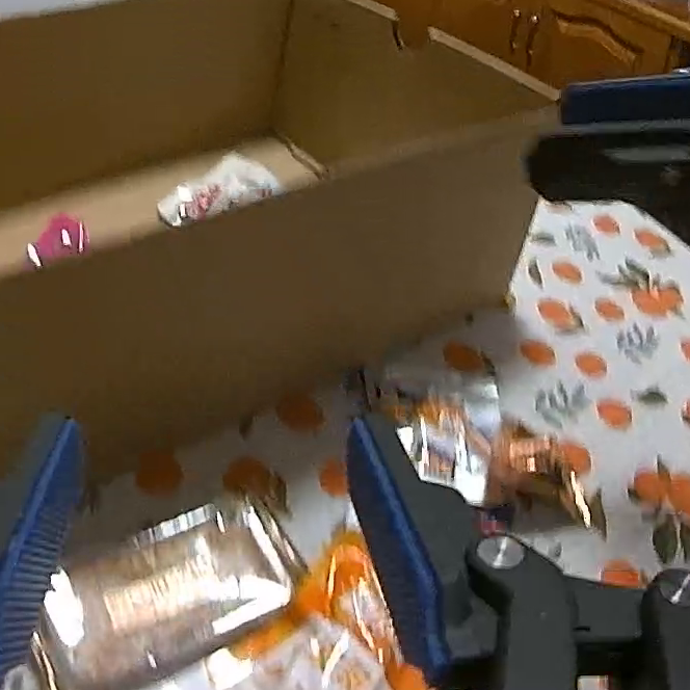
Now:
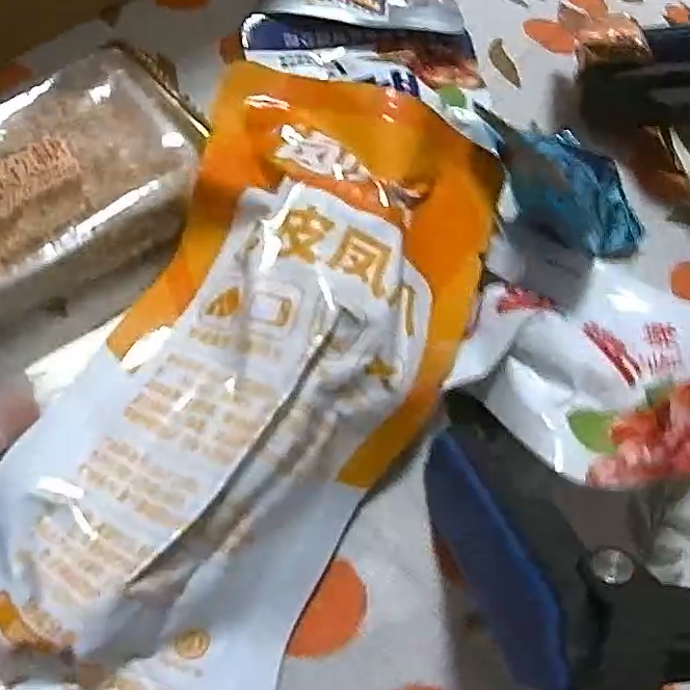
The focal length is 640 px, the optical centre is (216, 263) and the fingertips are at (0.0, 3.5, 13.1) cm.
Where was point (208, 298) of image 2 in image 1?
[268, 665]
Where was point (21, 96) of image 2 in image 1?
[182, 517]
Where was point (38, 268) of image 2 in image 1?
[188, 648]
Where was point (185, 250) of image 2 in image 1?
[268, 632]
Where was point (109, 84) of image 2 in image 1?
[241, 522]
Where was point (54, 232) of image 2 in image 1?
[198, 624]
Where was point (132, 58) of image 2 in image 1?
[258, 497]
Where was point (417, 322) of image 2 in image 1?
out of view
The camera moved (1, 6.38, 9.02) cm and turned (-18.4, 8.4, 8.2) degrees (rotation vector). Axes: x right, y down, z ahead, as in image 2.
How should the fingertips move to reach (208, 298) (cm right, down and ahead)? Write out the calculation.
Match in image 1: (268, 665)
Lens distortion: too large to triangulate
Depth by eye ≈ 11.3 cm
Right of the camera = (x − centre x) × depth / focal length = (208 − 216) × 11.3 / 640 = -0.1 cm
Down from the camera = (y − centre y) × depth / focal length = (298 − 263) × 11.3 / 640 = 0.6 cm
Offset = (right, down, depth) − fingertips = (-0.1, 0.6, 11.3) − (0.0, 3.5, 13.1) = (-0.1, -2.9, -1.8) cm
Between the fingers? no
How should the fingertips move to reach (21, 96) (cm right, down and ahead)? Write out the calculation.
Match in image 1: (182, 517)
Lens distortion: too large to triangulate
Depth by eye ≈ 14.4 cm
Right of the camera ≈ -4.7 cm
Down from the camera ≈ -4.0 cm
Offset = (right, down, depth) − fingertips = (-4.7, -4.0, 14.4) − (0.0, 3.5, 13.1) = (-4.7, -7.5, 1.3) cm
Between the fingers? no
